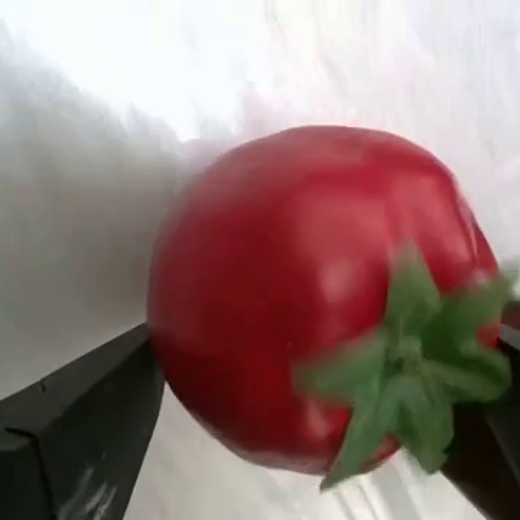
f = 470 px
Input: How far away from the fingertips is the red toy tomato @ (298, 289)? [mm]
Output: 41
